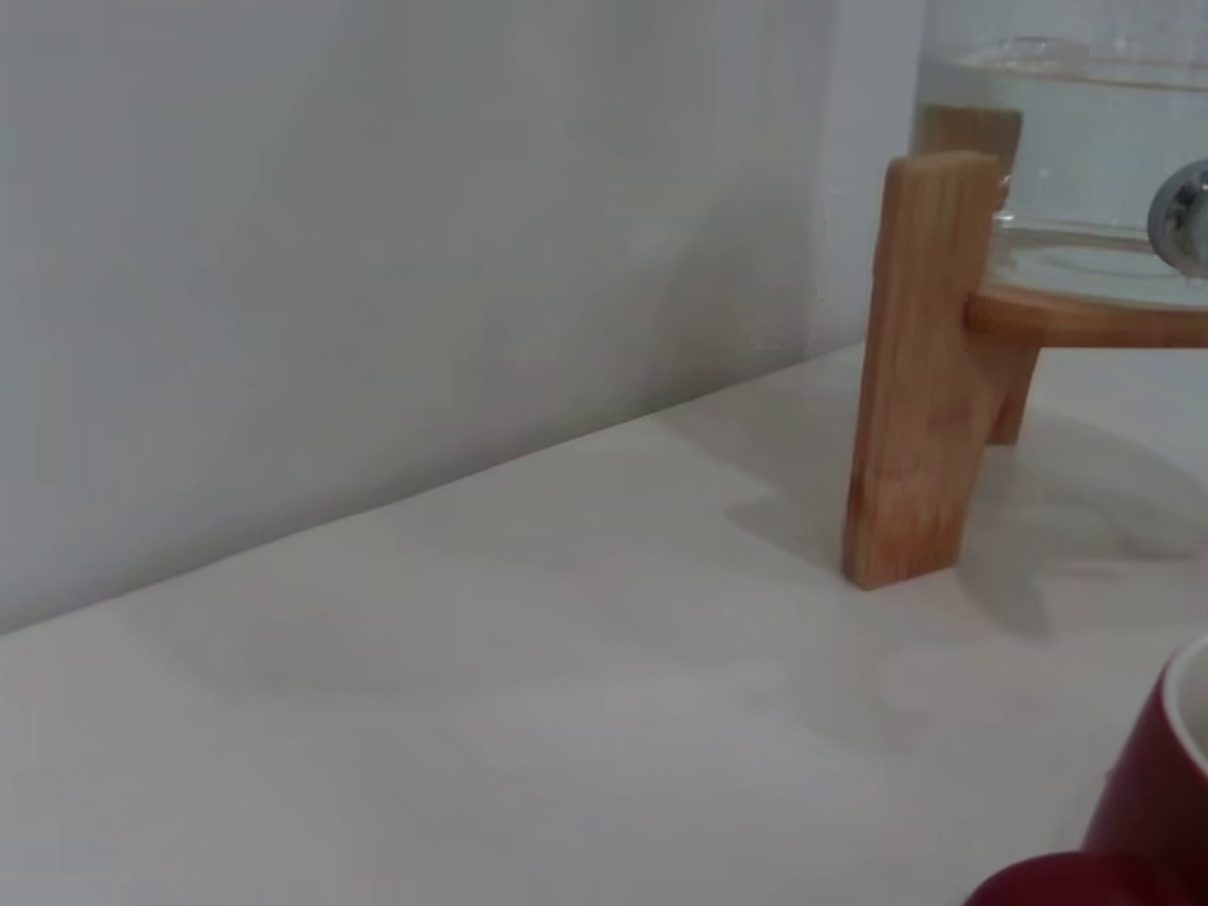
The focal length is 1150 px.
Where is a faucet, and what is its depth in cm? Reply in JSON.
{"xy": [1186, 214], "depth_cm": 31.9}
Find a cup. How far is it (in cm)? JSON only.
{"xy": [1154, 810], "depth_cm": 19.2}
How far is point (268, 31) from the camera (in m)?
0.361
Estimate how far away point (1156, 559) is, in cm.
41.1
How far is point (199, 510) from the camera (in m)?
0.405
